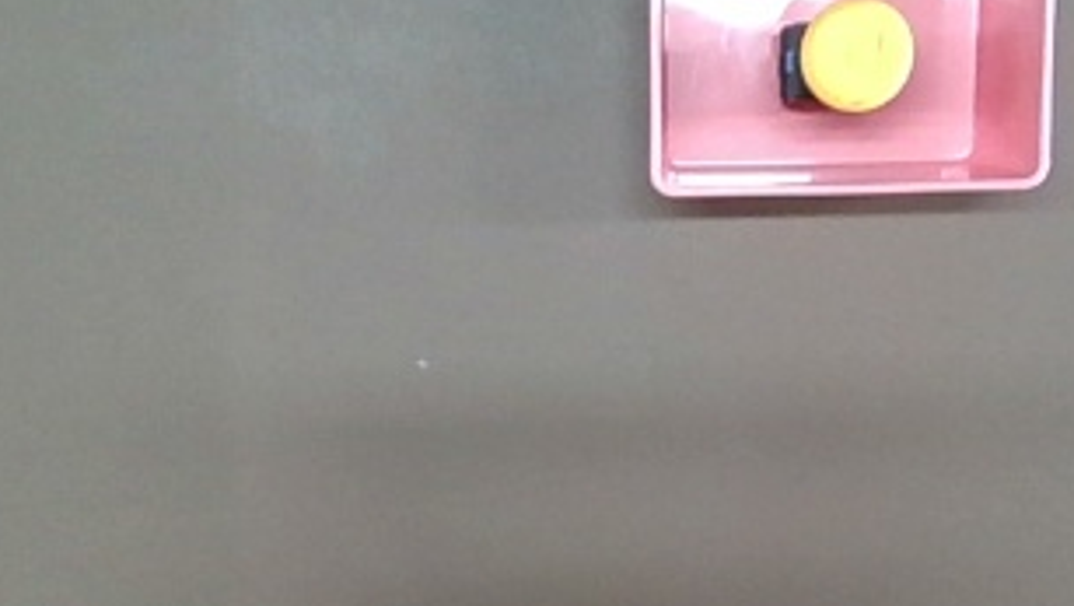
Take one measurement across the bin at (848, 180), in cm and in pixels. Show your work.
True span ≈ 15.2 cm
Opposite edges: (649, 42), (1055, 32)
Span in pixels = √((1055 - 649)² + (42 - 32)²) = 406 px
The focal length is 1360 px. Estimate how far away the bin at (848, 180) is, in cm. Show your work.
Distance from the camera = focal length × true span / span in pixels = 1360 × 15.2 / 406 = 50.9 cm
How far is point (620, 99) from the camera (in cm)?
55.7
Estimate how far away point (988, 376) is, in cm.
57.4
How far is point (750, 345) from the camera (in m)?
0.57
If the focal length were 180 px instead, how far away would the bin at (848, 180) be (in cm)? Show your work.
Distance from the camera = focal length × true span / span in pixels = 180 × 15.2 / 406 = 6.7 cm
